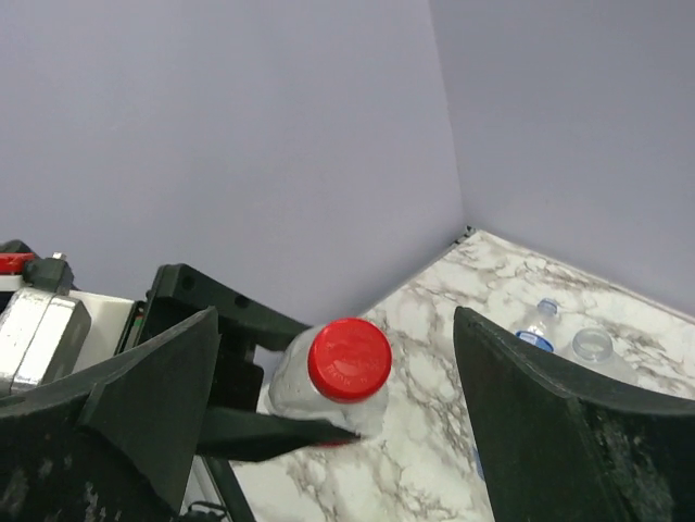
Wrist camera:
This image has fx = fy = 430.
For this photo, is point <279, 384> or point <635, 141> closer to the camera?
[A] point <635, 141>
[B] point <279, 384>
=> [B]
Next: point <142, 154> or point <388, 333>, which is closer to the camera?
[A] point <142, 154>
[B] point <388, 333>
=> [A]
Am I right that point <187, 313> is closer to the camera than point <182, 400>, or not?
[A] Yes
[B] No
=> [B]
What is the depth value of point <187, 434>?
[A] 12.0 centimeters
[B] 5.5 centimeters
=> [A]
